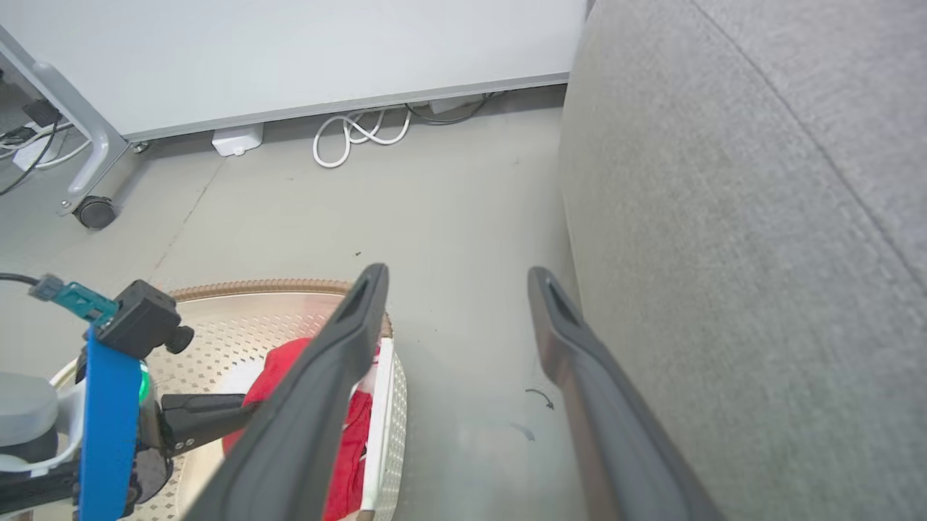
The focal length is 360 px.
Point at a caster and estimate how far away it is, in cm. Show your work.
Position in the image: (94, 211)
Opposite edges: (83, 225), (109, 199)
Apparent size = √((109 - 83)² + (225 - 199)²) = 37 px
True size ≈ 6.6 cm
Depth = focal length · true size / apparent size = 360 · 6.6 / 37 = 64.2 cm
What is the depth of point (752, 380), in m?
0.112
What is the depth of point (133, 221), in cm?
65.4
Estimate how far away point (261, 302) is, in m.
0.344
